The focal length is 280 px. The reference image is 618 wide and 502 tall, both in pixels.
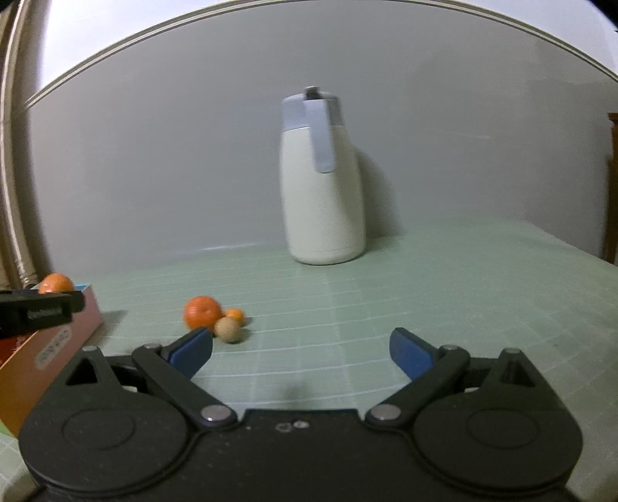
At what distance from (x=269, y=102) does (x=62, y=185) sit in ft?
1.943

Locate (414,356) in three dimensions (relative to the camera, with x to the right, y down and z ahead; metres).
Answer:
(0.048, 0.039, 0.110)

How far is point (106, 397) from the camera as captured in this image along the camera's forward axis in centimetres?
5.6

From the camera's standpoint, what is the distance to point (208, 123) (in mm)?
516

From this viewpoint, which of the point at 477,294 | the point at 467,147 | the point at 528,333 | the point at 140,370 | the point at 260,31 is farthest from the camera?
the point at 467,147

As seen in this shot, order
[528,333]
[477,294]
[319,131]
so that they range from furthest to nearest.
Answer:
1. [319,131]
2. [477,294]
3. [528,333]

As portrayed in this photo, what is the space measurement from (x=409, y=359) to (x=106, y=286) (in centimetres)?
58.7

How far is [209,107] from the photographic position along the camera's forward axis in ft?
1.657

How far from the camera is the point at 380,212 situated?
1.857 ft

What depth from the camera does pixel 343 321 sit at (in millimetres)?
300

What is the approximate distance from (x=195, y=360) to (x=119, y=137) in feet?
2.119

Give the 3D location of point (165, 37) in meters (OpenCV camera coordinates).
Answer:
(-0.309, -0.515, 0.449)

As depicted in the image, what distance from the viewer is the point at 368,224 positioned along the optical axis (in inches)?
22.66

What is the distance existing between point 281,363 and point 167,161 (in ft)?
1.649

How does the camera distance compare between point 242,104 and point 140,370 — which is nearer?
point 140,370

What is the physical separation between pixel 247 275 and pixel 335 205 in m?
0.179

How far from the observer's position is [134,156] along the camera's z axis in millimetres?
537

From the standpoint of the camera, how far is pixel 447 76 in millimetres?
466

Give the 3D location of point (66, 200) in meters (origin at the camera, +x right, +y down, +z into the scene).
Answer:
(-0.630, -0.167, 0.570)

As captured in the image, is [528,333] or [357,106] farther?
[357,106]

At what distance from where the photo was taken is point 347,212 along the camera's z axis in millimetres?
436

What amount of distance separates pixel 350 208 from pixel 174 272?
350mm

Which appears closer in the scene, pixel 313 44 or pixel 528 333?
pixel 528 333
